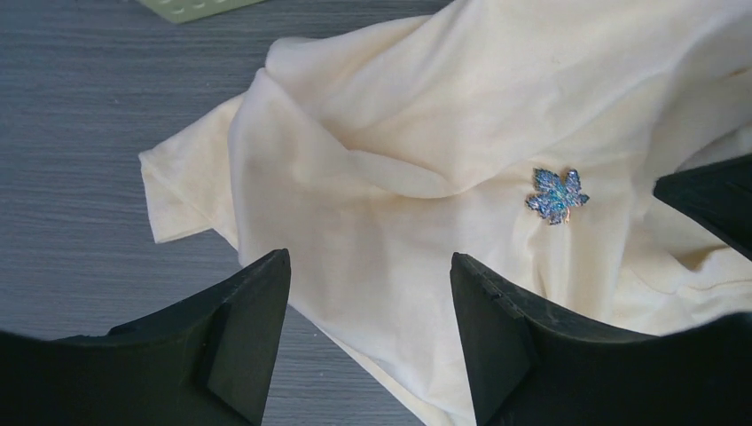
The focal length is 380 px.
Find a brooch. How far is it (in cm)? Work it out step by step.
Pixel: (560, 195)
Edge pixels: (529, 196), (589, 198)
Apparent size = √((589 − 529)² + (198 − 196)²) = 60 px
Real size ≈ 3.9 cm
Depth = focal length × real size ÷ apparent size = 380 × 3.9 ÷ 60 = 24.7 cm
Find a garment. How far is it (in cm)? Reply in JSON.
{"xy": [393, 163], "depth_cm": 20.8}
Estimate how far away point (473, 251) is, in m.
0.226
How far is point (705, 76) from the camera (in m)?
0.233
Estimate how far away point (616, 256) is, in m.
0.243
